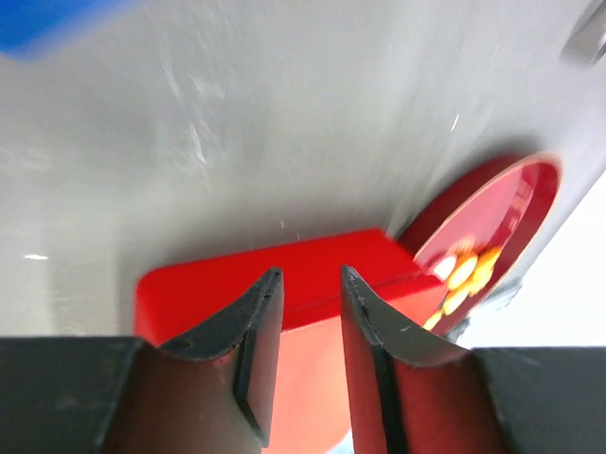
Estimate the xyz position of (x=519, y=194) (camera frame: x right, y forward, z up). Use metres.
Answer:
(0.261, 0.453, 0.041)

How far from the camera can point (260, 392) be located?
86 millimetres

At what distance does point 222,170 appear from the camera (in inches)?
7.41

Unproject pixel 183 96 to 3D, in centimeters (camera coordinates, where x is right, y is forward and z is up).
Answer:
(-5.2, 15.5, 5.5)

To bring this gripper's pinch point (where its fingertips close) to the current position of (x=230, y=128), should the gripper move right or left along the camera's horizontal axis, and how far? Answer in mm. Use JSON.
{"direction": "left", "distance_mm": 38}

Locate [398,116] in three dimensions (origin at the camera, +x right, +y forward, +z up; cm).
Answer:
(5.8, 23.9, 7.2)

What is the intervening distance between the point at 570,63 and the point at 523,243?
0.26m

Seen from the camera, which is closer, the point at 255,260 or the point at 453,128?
the point at 255,260

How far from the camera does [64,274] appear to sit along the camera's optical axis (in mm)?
173

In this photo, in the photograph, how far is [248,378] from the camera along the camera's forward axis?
0.07 meters

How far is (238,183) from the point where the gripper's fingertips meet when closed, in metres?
0.08

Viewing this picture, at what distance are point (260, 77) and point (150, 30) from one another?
0.166 feet

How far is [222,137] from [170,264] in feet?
0.26

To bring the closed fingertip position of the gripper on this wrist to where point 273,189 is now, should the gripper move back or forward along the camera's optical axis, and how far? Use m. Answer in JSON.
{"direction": "forward", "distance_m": 0.066}

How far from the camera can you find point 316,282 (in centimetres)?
22.5

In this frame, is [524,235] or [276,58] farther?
[524,235]

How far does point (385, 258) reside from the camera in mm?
266

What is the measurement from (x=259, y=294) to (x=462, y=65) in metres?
0.22

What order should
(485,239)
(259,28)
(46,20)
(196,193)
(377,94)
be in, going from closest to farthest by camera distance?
(46,20), (259,28), (196,193), (377,94), (485,239)

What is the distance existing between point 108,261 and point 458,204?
0.26 m

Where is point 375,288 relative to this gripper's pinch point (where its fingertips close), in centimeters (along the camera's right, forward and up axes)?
(4.2, 8.5, -1.9)

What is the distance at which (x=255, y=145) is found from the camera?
0.623 feet

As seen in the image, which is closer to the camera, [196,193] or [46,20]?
[46,20]

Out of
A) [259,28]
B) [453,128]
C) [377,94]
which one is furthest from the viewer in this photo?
[453,128]

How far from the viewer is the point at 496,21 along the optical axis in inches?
9.32

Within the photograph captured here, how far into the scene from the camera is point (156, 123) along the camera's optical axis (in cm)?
15.5

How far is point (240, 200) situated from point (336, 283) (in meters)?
0.08
